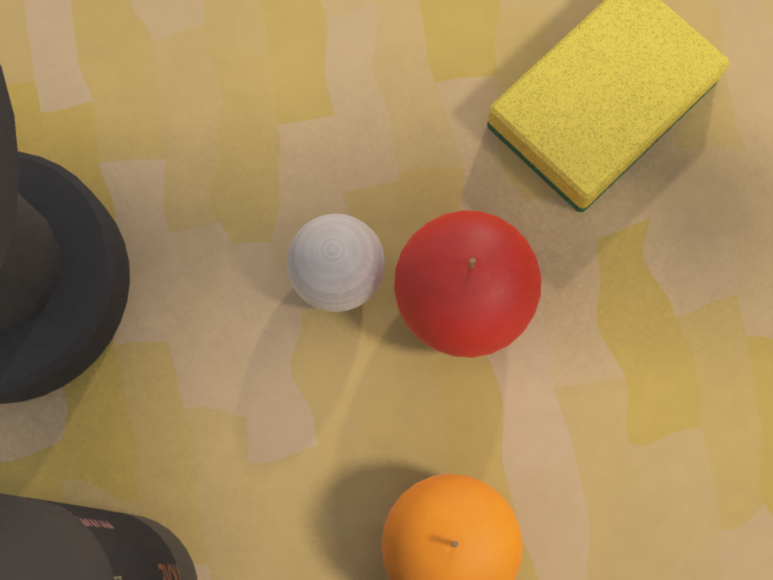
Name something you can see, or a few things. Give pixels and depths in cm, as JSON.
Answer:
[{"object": "sponge", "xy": [605, 96], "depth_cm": 54.5}]

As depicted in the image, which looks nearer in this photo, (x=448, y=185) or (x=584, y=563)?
(x=584, y=563)

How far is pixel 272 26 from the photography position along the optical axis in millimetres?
584

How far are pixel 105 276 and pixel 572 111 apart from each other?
24.4cm

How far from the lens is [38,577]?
0.319m

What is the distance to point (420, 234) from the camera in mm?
502

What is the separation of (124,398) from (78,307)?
0.054 m

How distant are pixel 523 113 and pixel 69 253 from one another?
23.4cm

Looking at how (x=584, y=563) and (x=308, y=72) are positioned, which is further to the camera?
(x=308, y=72)

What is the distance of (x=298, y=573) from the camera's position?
51.5 cm

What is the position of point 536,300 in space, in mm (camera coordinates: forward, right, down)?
(502, 70, 5)

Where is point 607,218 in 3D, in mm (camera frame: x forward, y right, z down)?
(555, 113, -37)

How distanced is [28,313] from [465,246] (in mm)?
205

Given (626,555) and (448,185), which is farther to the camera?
(448,185)

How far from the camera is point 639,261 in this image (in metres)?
0.549

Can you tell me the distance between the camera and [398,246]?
21.79 inches

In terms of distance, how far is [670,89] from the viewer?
1.790 ft

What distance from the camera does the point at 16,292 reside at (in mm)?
477
